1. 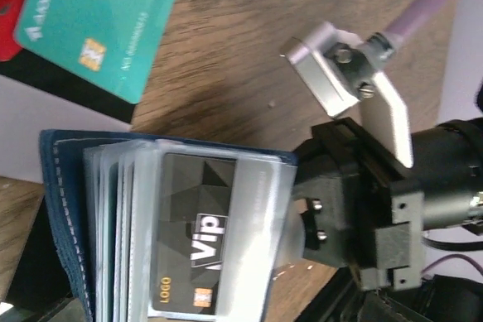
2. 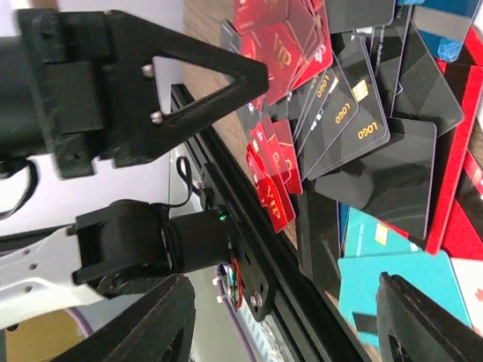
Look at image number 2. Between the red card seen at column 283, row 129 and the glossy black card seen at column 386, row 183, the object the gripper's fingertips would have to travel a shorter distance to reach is the glossy black card.
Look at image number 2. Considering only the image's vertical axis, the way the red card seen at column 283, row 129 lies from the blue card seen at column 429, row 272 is up.
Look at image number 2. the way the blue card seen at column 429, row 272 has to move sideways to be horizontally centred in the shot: left.
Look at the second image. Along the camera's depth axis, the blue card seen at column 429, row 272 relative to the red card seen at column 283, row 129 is closer.
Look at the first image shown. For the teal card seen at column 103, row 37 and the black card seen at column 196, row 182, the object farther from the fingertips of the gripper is the teal card.
